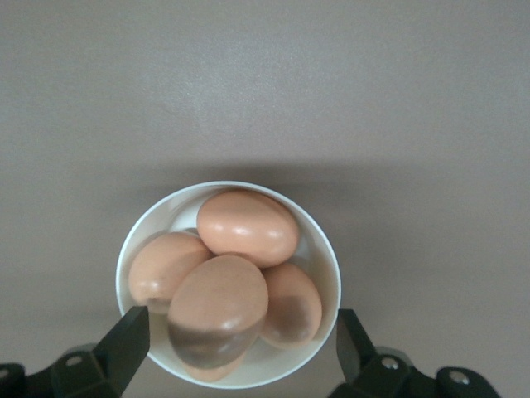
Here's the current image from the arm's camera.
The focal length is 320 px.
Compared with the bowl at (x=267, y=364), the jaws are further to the left in the image.
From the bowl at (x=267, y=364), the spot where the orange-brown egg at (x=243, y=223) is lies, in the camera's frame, 0.5 in to the left, 3.3 in up and 0.7 in back.
